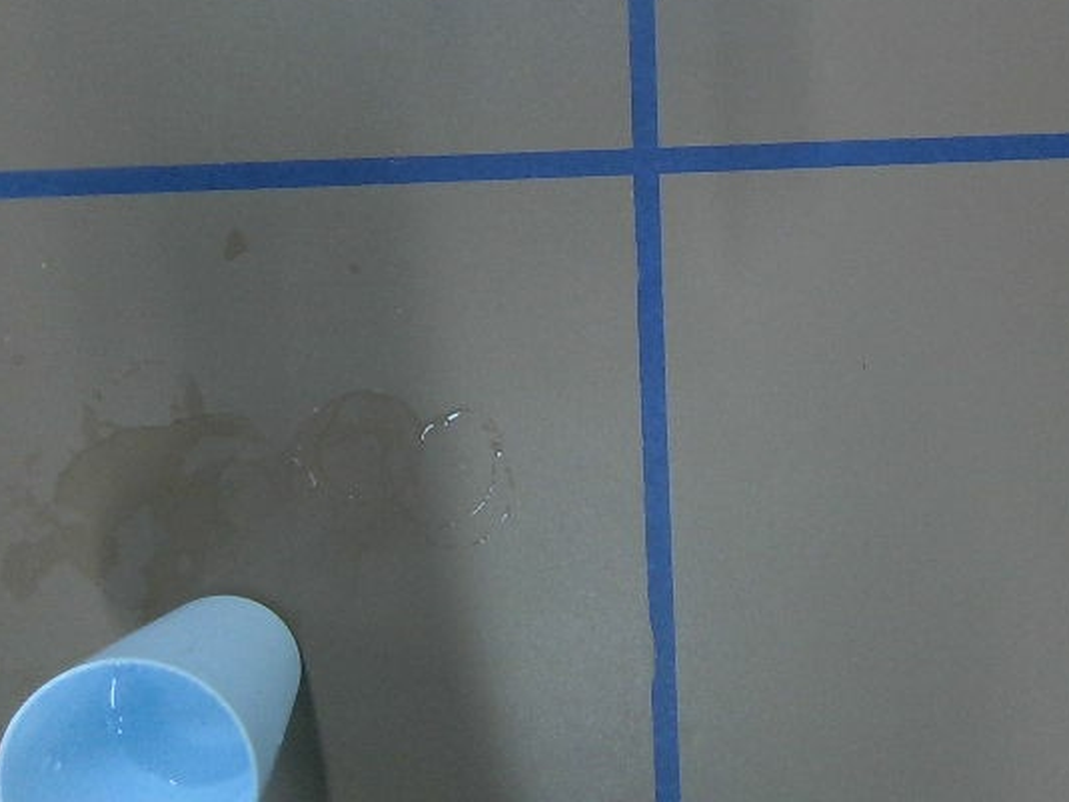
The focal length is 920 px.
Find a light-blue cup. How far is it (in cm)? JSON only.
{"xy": [174, 717], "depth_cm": 34.0}
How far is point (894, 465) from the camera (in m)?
0.364
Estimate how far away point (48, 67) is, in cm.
33.8
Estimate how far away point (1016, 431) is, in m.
0.366
